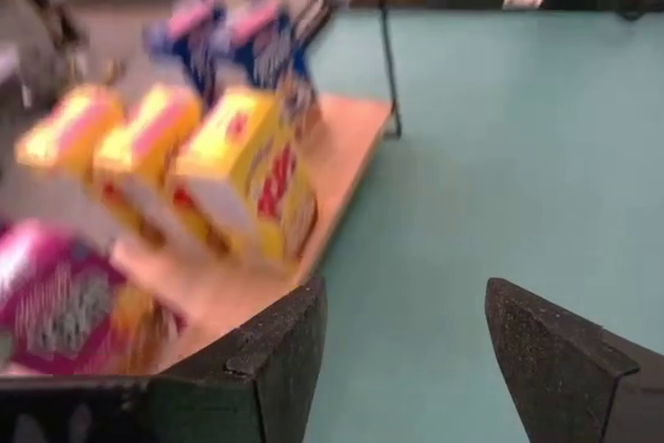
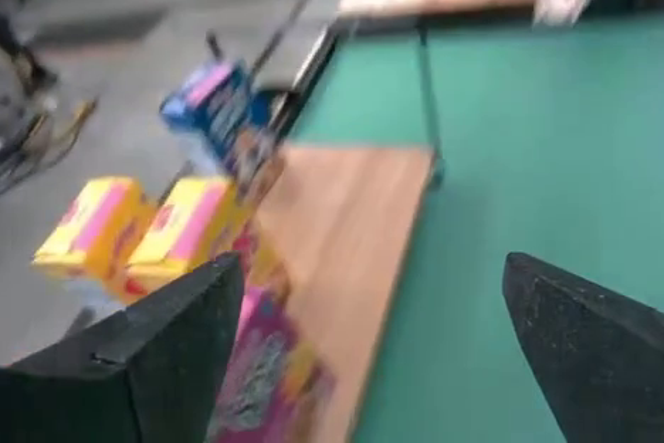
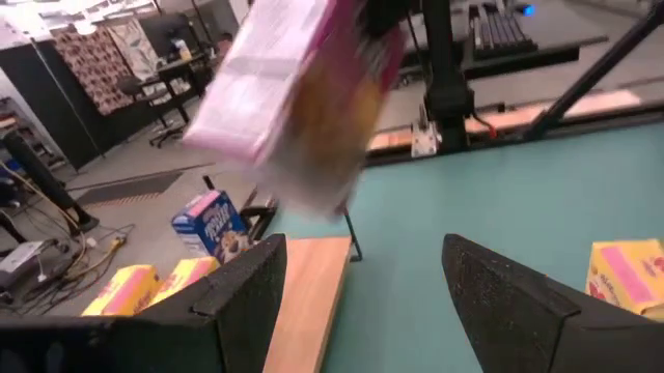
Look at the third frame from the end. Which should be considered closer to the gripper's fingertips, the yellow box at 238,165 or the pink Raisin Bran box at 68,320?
The yellow box
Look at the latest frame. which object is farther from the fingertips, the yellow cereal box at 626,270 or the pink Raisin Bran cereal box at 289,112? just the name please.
The yellow cereal box
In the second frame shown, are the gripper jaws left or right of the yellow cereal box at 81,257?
Right
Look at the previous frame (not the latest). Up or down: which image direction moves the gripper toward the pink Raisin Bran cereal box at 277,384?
Down
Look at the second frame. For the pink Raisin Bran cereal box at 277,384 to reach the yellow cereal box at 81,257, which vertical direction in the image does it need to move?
Up
